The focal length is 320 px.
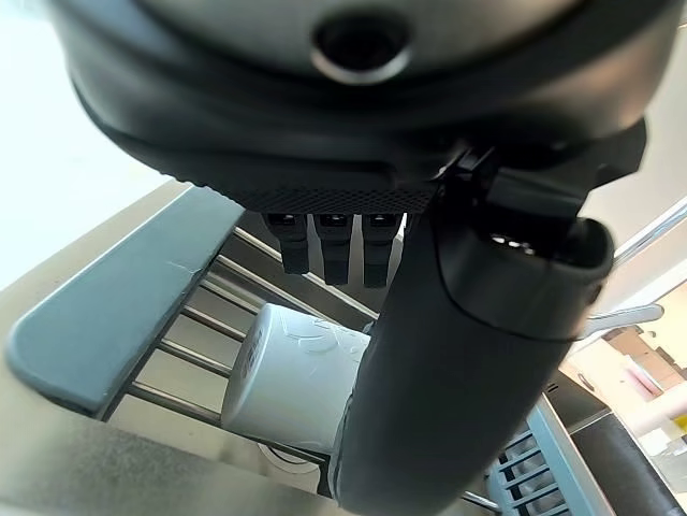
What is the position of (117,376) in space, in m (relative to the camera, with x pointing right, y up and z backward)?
(-0.076, -0.033, -0.103)

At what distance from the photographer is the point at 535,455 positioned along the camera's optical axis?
0.287m

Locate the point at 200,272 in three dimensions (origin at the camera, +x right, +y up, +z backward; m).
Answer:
(-0.069, -0.001, -0.142)

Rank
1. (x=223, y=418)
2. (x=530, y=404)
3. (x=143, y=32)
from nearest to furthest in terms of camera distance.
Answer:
(x=143, y=32) → (x=530, y=404) → (x=223, y=418)

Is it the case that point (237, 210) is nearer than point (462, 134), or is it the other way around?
point (462, 134)

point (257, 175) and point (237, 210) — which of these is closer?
point (257, 175)

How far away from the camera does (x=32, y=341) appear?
0.094 meters

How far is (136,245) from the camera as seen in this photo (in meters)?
0.134

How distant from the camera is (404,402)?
7.5cm

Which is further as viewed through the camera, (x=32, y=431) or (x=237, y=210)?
(x=237, y=210)

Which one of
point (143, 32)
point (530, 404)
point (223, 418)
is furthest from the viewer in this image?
point (223, 418)

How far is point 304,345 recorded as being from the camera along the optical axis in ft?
0.557

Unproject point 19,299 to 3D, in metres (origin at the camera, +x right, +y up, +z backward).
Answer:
(-0.104, -0.009, -0.099)

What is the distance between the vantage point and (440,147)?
5.8 cm

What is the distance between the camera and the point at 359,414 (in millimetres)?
87

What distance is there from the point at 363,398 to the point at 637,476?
2.027ft

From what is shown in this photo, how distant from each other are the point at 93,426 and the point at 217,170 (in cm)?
8.3

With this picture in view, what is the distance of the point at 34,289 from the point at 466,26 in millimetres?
139

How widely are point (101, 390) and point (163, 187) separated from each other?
0.108 meters

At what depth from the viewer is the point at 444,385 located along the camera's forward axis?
0.070 metres

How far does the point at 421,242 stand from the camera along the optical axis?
0.068 metres

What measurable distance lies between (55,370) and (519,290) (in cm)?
12.3
